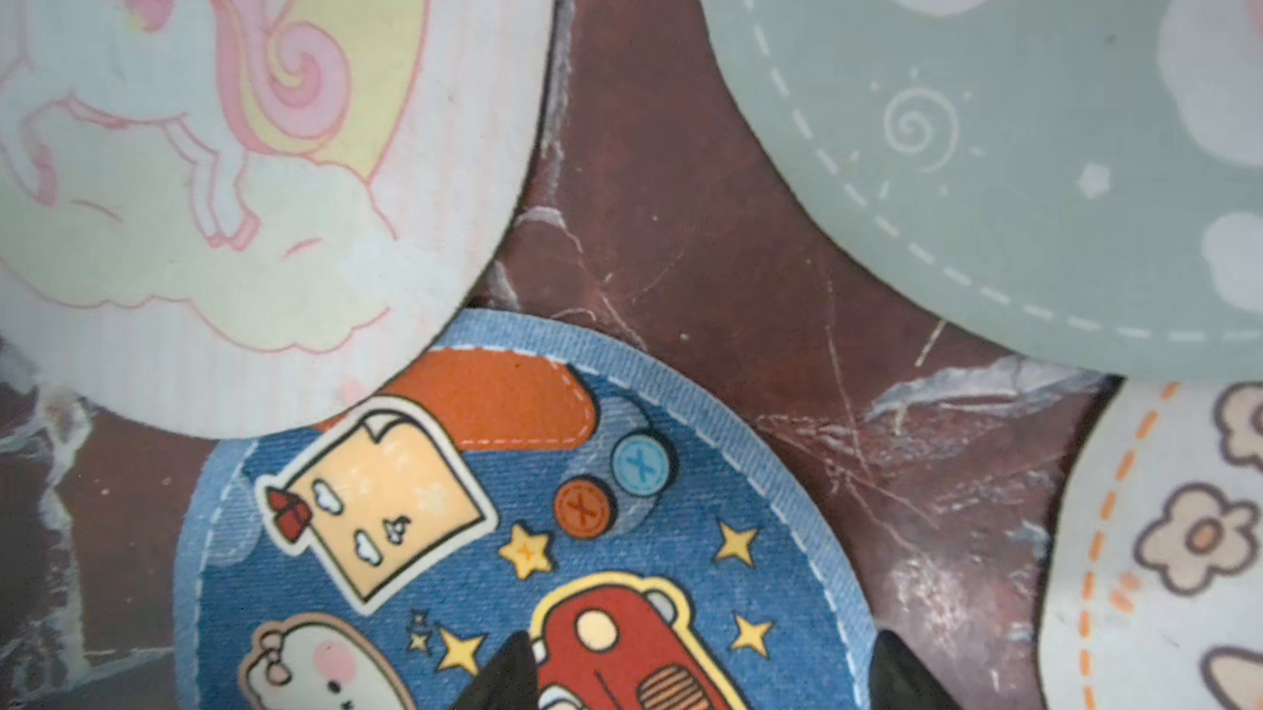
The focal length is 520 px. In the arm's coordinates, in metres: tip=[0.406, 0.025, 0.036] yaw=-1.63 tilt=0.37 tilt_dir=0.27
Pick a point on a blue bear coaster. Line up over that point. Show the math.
Blue bear coaster: at (540, 490)
Spot straight below the gripper: (712, 596)
Offset right in the image ≈ -0.038 m
Offset up in the image ≈ 0.021 m
Image right, in the arm's axes = (cos(yaw), sin(yaw)) = (cos(-1.63), sin(-1.63)) = (-0.059, -0.998)
Image up, in the arm's axes = (-sin(yaw), cos(yaw)) = (0.998, -0.059)
Move = offset right × image right + offset up × image up = -0.038 × (-0.059, -0.998) + 0.021 × (0.998, -0.059) = (0.023, 0.037) m
New position = tip + move = (0.406, 0.025) + (0.023, 0.037) = (0.429, 0.062) m
Length of the move = √(0.023² + 0.037²) = 0.044 m
Lined up already (within 0.02 m)? 0.044 ≥ 0.02, so no
